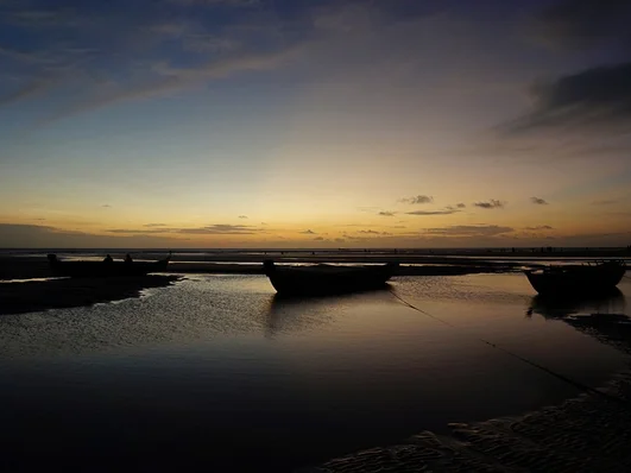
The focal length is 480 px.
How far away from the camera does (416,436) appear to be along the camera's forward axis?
6.87m

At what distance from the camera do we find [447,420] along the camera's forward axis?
7589 mm

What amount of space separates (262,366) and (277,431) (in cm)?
409

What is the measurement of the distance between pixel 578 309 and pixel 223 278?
27.7 metres

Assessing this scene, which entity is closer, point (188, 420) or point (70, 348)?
point (188, 420)

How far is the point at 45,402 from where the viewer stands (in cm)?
833

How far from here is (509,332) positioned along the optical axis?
16.1m

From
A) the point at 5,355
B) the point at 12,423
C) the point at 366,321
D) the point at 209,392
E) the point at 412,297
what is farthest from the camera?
the point at 412,297

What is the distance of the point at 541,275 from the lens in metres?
26.9

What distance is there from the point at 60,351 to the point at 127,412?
5707 millimetres

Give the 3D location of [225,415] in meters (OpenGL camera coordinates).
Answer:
(-1.46, -2.90, -7.76)

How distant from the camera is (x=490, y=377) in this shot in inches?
405

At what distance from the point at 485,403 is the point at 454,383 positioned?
1.30 m

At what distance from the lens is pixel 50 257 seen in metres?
40.6

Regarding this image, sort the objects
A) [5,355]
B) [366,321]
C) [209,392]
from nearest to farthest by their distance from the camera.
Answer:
1. [209,392]
2. [5,355]
3. [366,321]

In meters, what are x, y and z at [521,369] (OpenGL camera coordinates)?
(4.67, -3.02, -11.08)

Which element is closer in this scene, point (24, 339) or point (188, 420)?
point (188, 420)

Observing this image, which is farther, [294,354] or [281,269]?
[281,269]

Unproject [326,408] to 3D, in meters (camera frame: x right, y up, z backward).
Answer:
(0.18, -2.91, -8.18)

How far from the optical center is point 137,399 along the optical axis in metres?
8.58

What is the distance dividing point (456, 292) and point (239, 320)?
622 inches

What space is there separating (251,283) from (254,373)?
26745 mm

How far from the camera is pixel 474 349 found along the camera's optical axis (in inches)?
519
